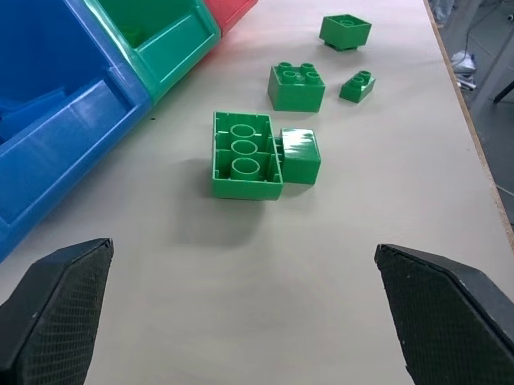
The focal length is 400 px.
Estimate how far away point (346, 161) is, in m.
0.229
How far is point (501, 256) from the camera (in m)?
0.179
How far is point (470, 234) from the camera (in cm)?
18.9
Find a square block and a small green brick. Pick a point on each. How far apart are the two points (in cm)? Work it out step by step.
Square block: at (247, 172), depth ~ 19.0 cm
Small green brick: at (295, 87), depth ~ 25.9 cm
Difference in the image plane ~ 7.6 cm
Depth difference = 25.9 - 19.0 = 6.9 cm
Straight-line distance = sqrt(difference in the image plane**2 + depth difference**2) = sqrt(7.6**2 + 6.9**2) = 10.3 cm
